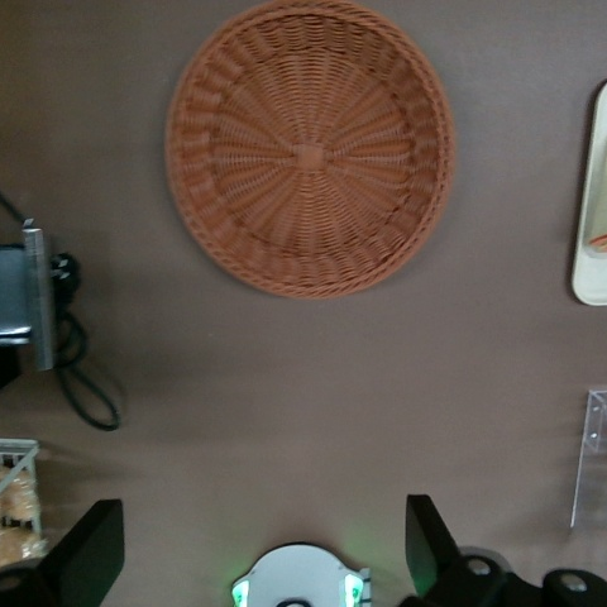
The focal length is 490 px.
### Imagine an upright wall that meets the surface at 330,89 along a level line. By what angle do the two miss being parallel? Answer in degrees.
around 85°

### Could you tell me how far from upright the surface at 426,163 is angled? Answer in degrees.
around 42°

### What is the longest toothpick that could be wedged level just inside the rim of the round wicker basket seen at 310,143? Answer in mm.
around 278mm

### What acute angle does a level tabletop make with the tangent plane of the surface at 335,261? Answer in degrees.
around 40°

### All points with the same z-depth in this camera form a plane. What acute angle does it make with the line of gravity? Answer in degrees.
around 75°

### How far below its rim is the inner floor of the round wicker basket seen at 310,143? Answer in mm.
around 43mm

